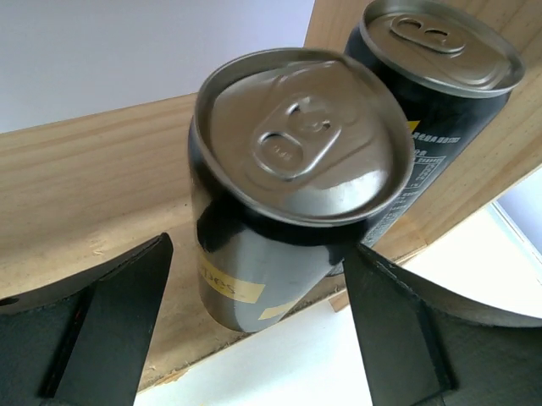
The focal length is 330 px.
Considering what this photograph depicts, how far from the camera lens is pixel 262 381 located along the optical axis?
1.211 feet

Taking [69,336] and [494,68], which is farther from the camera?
[494,68]

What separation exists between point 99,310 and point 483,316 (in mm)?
91

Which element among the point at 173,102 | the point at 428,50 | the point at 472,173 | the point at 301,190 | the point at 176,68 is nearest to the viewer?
the point at 301,190

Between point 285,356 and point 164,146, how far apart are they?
278 millimetres

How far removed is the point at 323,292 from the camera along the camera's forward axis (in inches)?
8.29

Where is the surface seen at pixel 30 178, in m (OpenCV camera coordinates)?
(-0.160, -0.018, 0.218)

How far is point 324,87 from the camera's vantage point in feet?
0.28

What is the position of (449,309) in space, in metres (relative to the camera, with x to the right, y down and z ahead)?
(0.040, 0.023, 0.073)

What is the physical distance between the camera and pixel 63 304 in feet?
0.24

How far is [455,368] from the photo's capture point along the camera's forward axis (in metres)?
0.06

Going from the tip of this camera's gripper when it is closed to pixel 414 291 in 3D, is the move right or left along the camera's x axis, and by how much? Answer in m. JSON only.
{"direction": "right", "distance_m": 0.044}

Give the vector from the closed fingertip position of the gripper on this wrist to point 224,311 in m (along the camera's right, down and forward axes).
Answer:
(-0.015, 0.031, 0.001)

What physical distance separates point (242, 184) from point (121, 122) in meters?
0.22

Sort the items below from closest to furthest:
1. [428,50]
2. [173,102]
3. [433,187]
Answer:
[428,50] → [433,187] → [173,102]

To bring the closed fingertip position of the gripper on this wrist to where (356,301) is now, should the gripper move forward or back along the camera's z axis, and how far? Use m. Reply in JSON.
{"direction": "back", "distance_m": 0.022}

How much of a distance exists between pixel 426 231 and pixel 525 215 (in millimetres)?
462

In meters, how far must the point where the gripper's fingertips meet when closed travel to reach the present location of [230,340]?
0.07

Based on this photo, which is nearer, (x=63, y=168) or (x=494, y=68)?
(x=494, y=68)

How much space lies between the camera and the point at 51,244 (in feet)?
0.66

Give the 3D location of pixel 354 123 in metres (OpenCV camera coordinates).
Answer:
(0.021, -0.020, 0.082)

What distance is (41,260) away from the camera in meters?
0.19

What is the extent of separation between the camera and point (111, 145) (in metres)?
0.24

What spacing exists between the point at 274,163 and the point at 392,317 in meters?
0.06

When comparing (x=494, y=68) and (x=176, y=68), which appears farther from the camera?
(x=176, y=68)

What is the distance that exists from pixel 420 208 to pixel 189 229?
0.533 feet

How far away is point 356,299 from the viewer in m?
0.13
